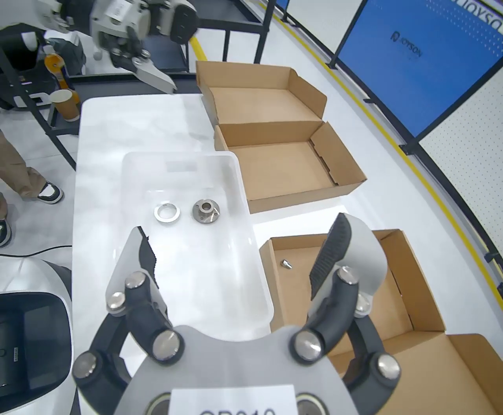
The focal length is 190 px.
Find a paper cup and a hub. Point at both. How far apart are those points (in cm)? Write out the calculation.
Paper cup: at (65, 104), depth ≈ 63.1 cm
Hub: at (204, 210), depth ≈ 38.8 cm
Gap in the image plane ≈ 64.5 cm
Depth gap = 63.1 − 38.8 = 24.3 cm
Total distance = √(gap in the image plane² + depth gap²) = √(64.5² + 24.3²) = 68.9 cm
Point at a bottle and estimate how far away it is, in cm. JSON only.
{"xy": [48, 59], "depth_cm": 57.8}
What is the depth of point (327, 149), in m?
0.52
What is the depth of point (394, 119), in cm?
168.8
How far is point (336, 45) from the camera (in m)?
2.01
